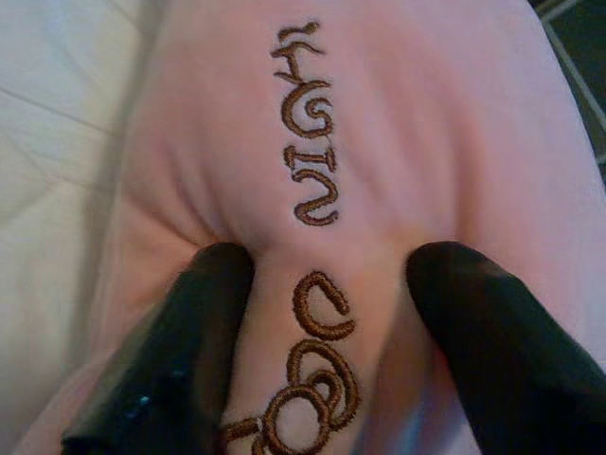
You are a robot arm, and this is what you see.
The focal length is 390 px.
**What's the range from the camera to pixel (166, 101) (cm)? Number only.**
10.6

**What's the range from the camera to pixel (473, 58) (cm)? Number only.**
11.7

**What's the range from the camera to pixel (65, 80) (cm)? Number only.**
16.5

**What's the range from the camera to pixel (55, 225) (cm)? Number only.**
14.0

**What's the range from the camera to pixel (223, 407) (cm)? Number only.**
7.4

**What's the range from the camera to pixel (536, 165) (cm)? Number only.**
11.3

